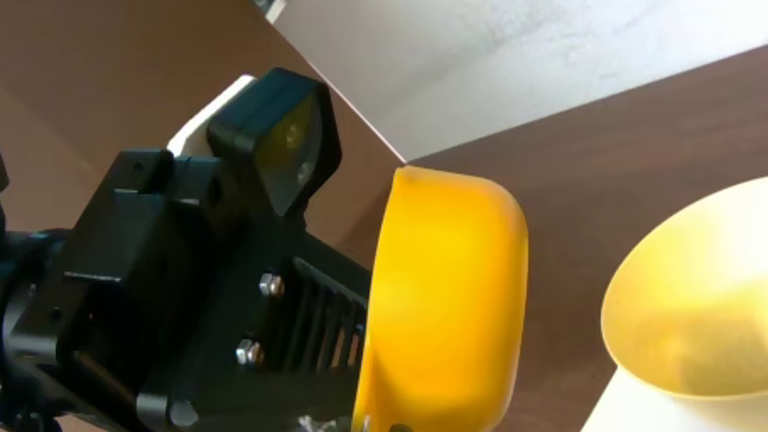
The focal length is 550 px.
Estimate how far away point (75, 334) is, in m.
0.120
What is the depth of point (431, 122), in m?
0.929
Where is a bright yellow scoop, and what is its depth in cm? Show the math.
Pixel: (449, 269)
Edge pixels: (371, 299), (521, 320)
Apparent size = √((521 - 371)² + (320 - 299)²) = 151 px
Actual size ≈ 3.1 cm
Depth = focal length × actual size / apparent size = 550 × 3.1 / 151 = 11.3 cm
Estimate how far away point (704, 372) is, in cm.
25.6
